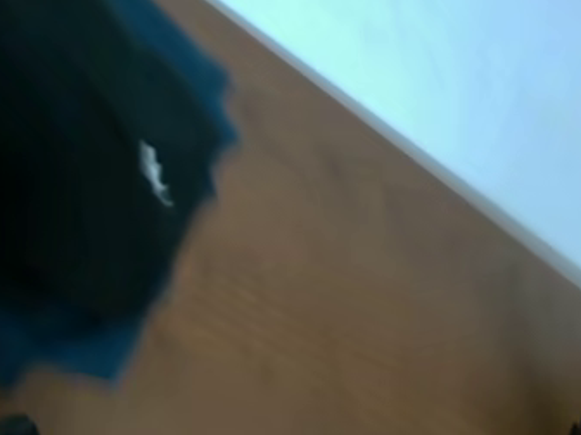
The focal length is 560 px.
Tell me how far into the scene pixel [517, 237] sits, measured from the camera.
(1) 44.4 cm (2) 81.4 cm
(2)
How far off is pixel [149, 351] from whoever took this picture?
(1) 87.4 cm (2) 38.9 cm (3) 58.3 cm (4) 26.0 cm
(2)
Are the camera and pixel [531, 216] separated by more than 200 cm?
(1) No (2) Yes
(1)
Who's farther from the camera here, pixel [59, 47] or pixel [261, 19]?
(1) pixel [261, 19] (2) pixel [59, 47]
(1)
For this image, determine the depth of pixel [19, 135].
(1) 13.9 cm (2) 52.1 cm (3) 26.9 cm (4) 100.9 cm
(3)
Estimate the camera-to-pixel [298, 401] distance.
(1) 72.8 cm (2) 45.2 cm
(2)
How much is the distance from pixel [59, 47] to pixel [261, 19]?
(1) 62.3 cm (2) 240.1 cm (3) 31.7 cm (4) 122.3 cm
(3)
